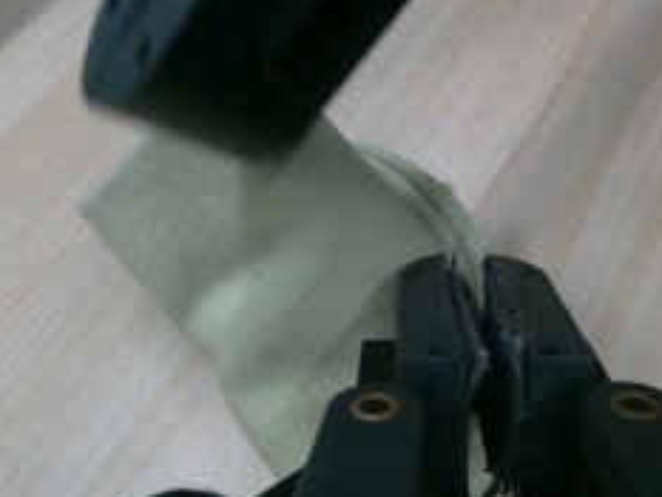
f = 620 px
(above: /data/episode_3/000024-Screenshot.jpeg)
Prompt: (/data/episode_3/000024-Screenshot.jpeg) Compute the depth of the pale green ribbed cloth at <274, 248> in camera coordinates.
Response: 10.3cm

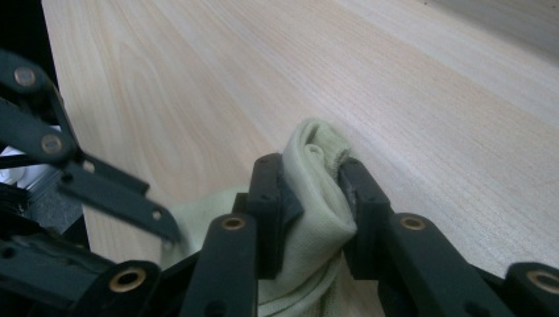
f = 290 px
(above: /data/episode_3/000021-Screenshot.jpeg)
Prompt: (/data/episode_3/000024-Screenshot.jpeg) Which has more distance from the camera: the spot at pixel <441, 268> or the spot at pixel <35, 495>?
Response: the spot at pixel <35, 495>

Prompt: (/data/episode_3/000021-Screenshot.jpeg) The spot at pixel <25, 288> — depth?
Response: 8.4cm

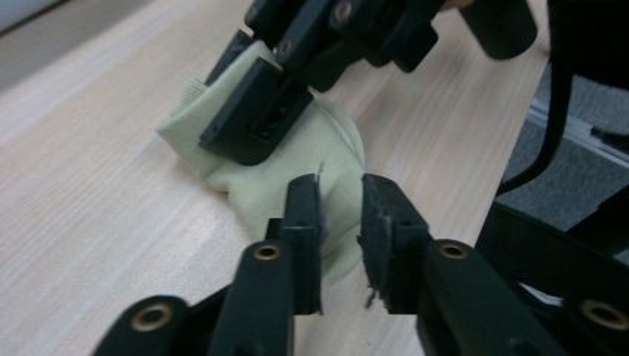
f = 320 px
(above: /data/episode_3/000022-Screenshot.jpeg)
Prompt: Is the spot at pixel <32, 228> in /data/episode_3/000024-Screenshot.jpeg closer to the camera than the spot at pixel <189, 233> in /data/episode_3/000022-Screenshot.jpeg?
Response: no

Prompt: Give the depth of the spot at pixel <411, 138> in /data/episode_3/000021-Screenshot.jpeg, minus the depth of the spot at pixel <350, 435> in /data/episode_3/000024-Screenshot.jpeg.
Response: 5.5cm

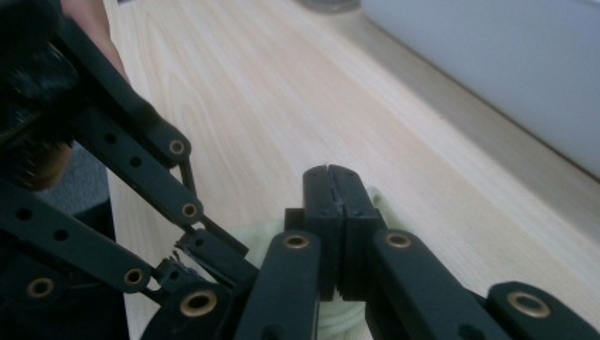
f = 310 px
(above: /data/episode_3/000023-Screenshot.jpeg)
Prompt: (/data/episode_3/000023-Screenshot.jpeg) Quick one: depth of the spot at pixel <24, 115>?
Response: 8.4cm

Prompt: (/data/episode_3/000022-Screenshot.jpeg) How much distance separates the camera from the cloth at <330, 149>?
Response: 11.1cm

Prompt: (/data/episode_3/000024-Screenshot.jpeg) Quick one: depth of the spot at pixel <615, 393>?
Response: 6.4cm

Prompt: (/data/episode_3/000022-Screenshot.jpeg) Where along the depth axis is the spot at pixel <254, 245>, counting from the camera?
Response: 7.1cm

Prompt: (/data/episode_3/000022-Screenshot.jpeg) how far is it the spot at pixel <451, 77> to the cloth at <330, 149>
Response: 11.5cm

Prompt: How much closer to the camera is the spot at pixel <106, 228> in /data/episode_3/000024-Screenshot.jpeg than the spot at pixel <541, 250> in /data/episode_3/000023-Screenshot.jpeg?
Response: 4.3cm

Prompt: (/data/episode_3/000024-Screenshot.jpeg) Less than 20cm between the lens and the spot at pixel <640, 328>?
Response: yes

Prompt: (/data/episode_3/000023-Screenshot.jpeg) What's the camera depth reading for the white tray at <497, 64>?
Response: 17.7cm

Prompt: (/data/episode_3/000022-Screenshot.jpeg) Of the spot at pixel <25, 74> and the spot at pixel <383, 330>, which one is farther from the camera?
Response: the spot at pixel <25, 74>

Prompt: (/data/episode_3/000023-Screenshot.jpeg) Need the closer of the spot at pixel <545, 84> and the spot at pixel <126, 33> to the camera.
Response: the spot at pixel <545, 84>

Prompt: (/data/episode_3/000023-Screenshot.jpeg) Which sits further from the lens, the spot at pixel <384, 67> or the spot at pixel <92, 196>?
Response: the spot at pixel <92, 196>

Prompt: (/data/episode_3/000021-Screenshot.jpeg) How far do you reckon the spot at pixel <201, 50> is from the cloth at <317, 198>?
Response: 15.5cm

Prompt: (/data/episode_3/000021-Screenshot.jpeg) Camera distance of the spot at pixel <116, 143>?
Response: 18.3cm

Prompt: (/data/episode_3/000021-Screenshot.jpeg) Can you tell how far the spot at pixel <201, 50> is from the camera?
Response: 19.1cm

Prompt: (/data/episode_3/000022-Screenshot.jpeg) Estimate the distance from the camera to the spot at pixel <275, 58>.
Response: 11.3cm

